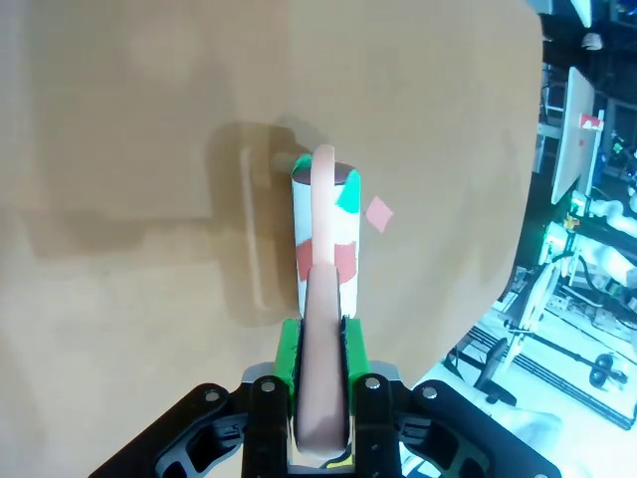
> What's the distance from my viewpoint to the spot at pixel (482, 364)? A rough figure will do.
About 227 cm from the camera.
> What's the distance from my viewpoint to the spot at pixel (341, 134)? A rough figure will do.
About 24 cm from the camera.
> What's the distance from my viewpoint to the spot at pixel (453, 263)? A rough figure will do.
About 46 cm from the camera.
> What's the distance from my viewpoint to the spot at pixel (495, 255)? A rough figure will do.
About 60 cm from the camera.
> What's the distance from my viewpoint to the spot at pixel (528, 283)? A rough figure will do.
About 159 cm from the camera.
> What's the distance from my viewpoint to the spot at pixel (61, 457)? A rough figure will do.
About 16 cm from the camera.
